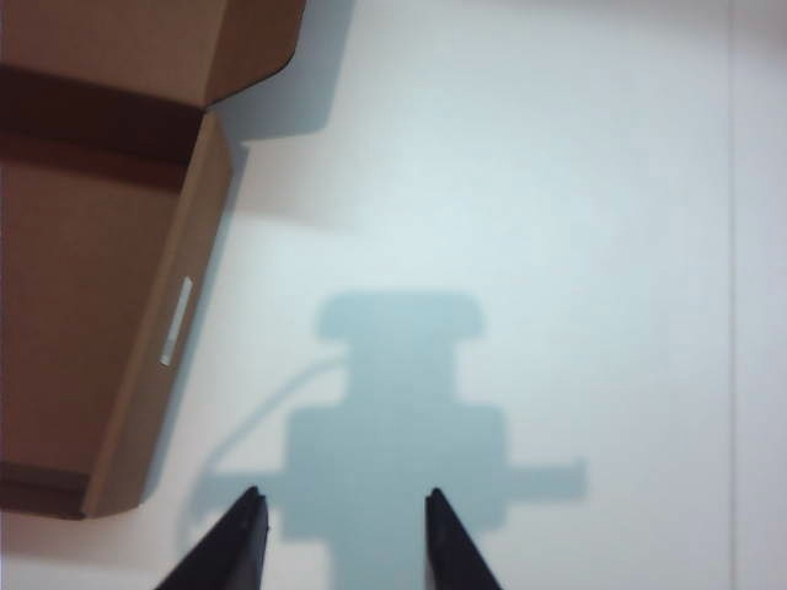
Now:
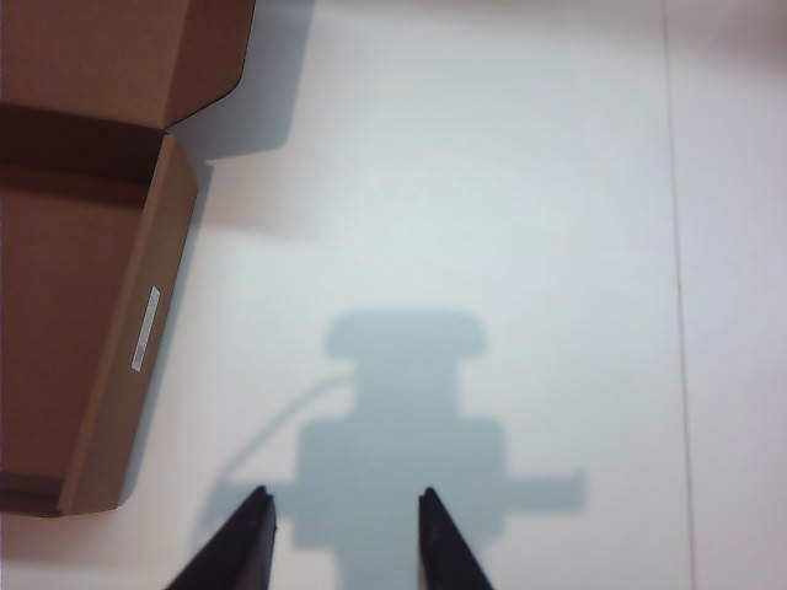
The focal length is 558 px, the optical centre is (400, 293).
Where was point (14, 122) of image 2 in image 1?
[42, 91]
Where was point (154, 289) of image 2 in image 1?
[187, 279]
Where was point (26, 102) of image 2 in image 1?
[57, 71]
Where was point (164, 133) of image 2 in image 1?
[203, 112]
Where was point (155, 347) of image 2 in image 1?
[183, 338]
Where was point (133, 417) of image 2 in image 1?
[159, 412]
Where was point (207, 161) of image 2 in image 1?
[243, 143]
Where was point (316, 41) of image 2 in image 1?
[361, 19]
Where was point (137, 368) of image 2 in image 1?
[166, 362]
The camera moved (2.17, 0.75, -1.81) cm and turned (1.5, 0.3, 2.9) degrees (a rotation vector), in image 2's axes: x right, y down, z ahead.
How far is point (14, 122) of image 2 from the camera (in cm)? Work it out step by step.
Match in image 1: (42, 91)
Lens distortion: small
Without the rotation = (42, 91) rotated by (-1.5, -0.3, -2.9) degrees = (32, 125)
Shift in x = 32 − 14 = 18 px
Pixels from centre = 32 − 400 = -368 px
Depth = (focal length × move right − pixels from centre × move ahead) ÷ shift = (558 × 2.17 − (-368) × (-1.81)) ÷ 18 = (1210.86 − 666.08) ÷ 18 = 544.78 ÷ 18 = 30.3 cm
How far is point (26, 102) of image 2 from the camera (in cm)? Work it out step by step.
Match in image 1: (57, 71)
Lens distortion: small
Without the rotation = (57, 71) rotated by (-1.5, -0.3, -2.9) degrees = (46, 105)
Shift in x = 46 − 26 = 20 px
Pixels from centre = 46 − 400 = -354 px
Depth = (focal length × move right − pixels from centre × move ahead) ÷ shift = (558 × 2.17 − (-354) × (-1.81)) ÷ 20 = (1210.86 − 640.74) ÷ 20 = 570.12 ÷ 20 = 28.5 cm
